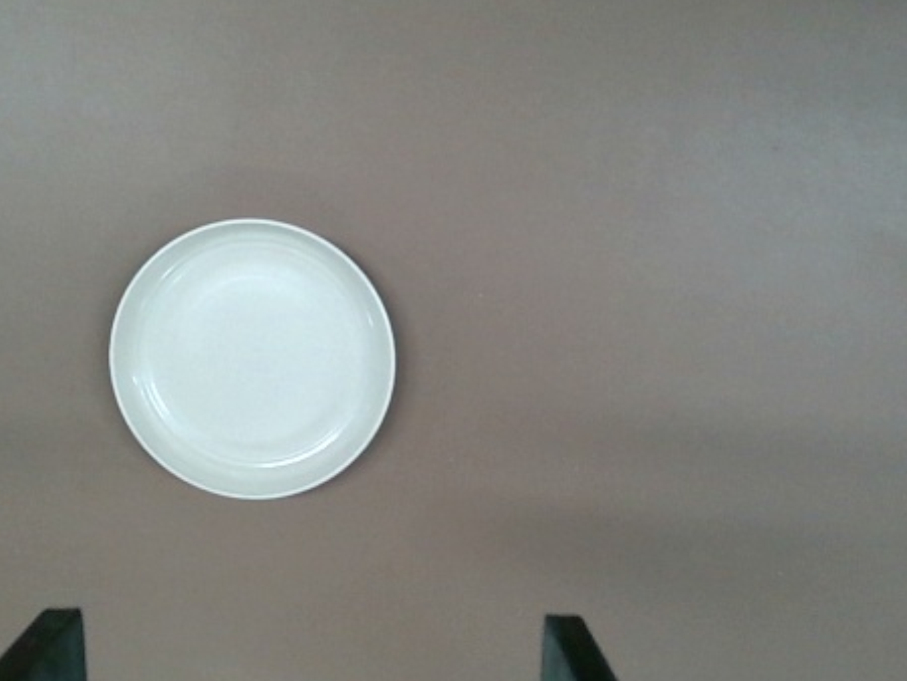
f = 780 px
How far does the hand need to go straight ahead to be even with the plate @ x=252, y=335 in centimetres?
approximately 39.8 centimeters

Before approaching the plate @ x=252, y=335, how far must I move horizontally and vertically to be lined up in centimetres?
7.0 centimeters left, 2.3 centimeters up

